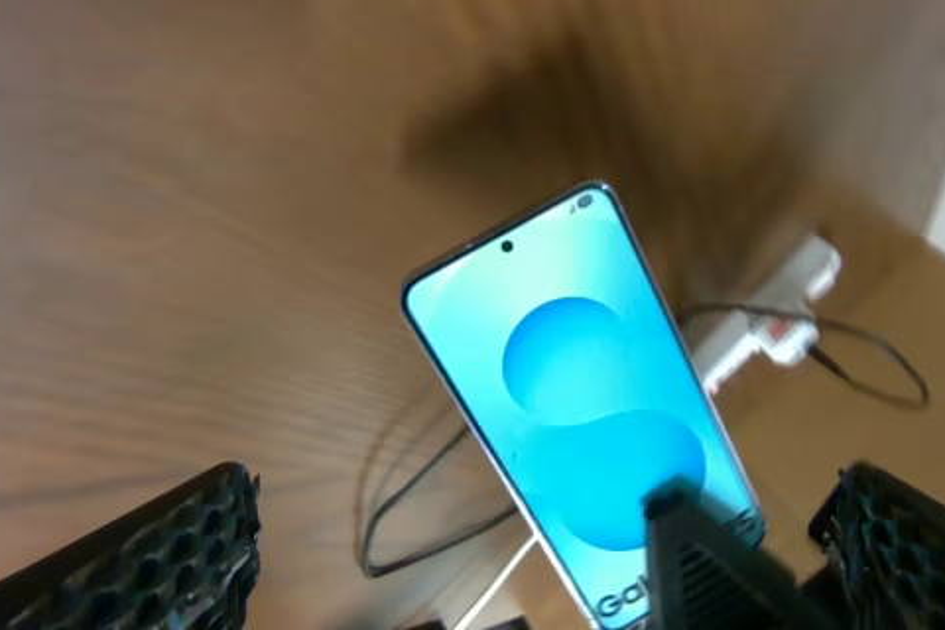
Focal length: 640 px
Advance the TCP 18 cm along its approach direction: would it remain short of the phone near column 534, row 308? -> nope
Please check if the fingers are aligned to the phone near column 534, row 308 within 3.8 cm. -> yep
